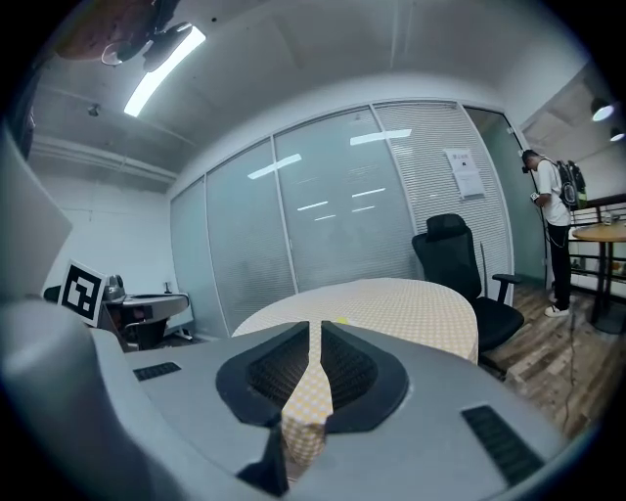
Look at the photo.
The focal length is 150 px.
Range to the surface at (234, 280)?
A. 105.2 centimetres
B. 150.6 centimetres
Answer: B
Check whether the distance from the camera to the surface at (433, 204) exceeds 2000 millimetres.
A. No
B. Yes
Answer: A
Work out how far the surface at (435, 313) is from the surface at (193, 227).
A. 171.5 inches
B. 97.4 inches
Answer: B
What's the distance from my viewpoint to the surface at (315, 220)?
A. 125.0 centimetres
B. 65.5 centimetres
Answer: A
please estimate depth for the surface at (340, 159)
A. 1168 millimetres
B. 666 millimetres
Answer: A
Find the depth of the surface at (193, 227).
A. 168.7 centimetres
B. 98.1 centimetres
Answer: A
